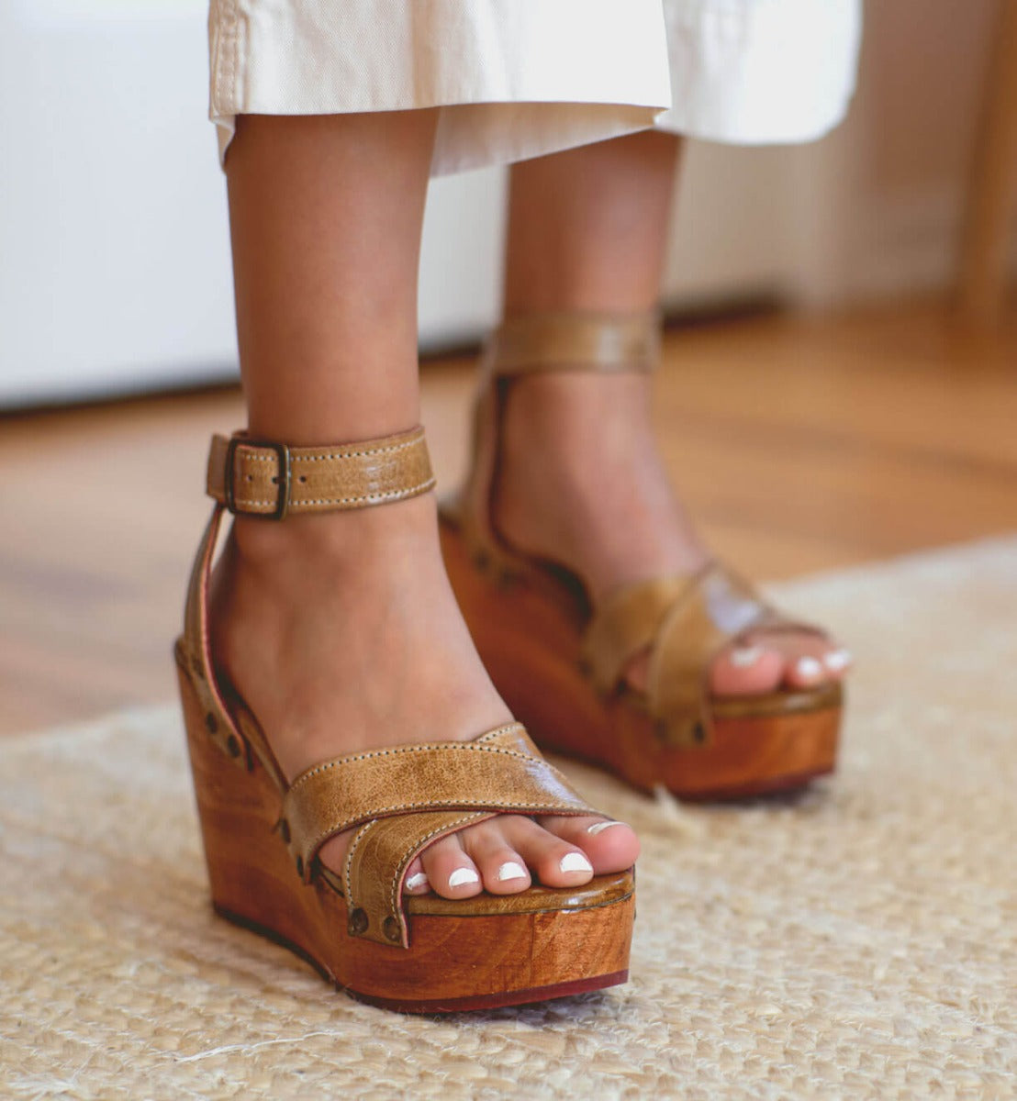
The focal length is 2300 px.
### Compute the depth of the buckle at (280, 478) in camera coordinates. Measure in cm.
79.1

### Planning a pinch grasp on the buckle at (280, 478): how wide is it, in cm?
2.5

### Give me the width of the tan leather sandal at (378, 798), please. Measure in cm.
11.4

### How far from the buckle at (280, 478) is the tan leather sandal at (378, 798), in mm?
117

